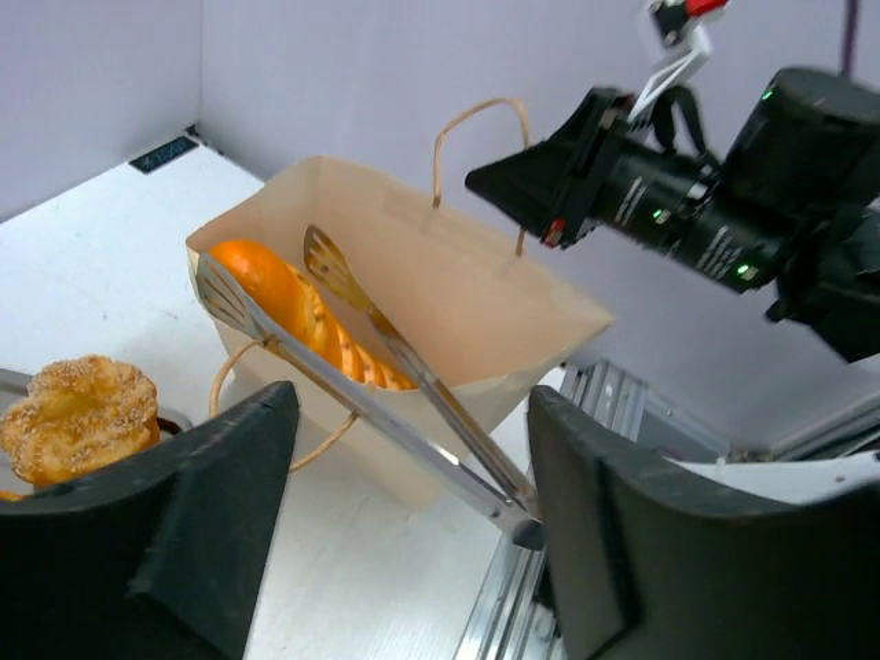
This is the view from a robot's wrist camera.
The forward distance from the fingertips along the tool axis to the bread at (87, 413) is 16.1 cm.
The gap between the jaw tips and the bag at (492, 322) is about 33.0 cm.
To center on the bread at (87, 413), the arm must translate left.
